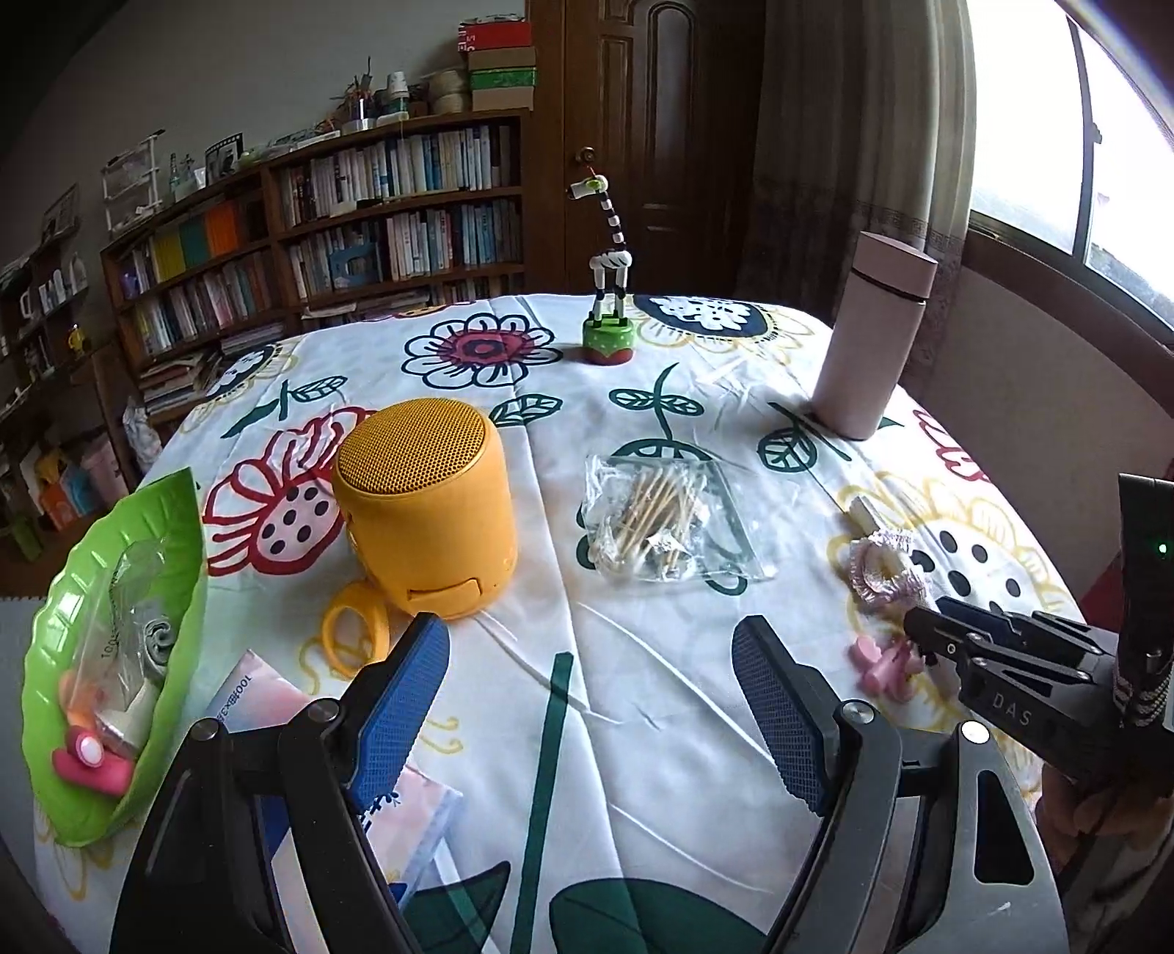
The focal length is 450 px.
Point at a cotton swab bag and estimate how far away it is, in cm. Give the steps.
Position in the image: (661, 522)
Edges: (579, 518), (740, 518)
Apparent span = 740 − 579 = 161 px
Physical span ≈ 9.1 cm
Distance = focal length × physical span / apparent span = 450 × 9.1 / 161 = 25.4 cm
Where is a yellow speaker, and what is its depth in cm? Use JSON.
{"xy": [426, 507], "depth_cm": 14.5}
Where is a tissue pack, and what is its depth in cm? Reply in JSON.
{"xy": [412, 808], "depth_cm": 10.3}
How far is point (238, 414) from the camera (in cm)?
32.7
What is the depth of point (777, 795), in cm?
13.9
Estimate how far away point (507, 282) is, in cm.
131.2
